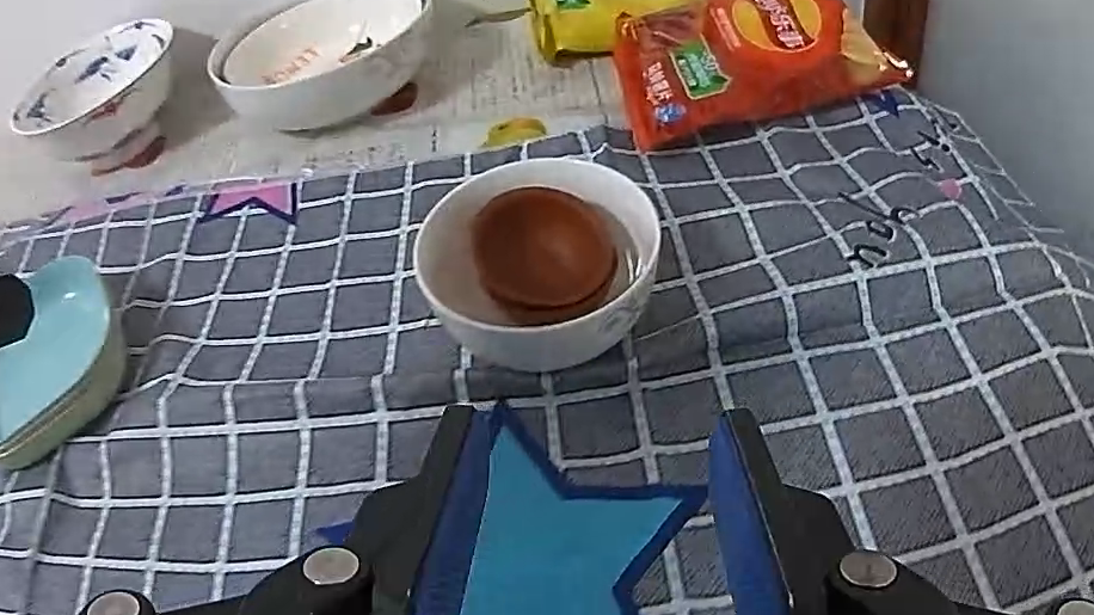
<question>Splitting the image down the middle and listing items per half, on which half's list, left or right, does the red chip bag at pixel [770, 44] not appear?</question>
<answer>Left</answer>
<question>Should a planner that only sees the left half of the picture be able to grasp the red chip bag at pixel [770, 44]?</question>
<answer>No</answer>
